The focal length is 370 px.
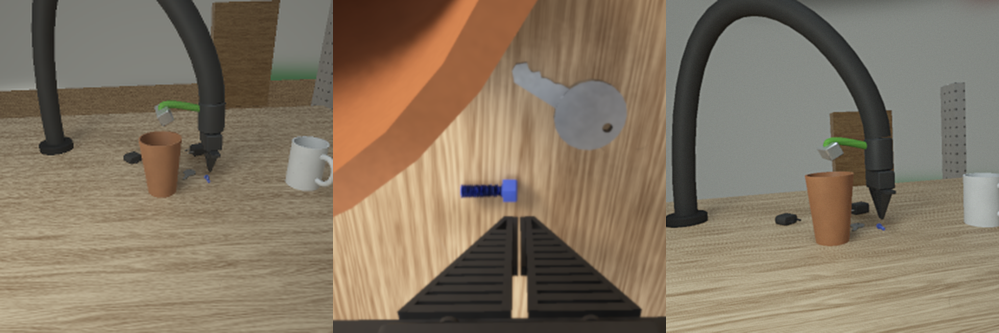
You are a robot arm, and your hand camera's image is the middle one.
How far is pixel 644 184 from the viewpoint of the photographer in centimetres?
15.7

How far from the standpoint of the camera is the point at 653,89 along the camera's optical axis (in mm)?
138

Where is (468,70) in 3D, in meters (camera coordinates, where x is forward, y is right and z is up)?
(0.025, -0.002, 0.006)

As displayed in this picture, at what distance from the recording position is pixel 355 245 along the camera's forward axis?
0.178m

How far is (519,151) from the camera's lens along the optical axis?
5.99 inches

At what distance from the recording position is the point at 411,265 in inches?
7.18

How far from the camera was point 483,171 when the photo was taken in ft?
0.515

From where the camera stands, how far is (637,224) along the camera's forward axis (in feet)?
0.549

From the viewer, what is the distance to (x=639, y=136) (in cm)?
14.7

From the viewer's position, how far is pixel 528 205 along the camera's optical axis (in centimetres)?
16.4
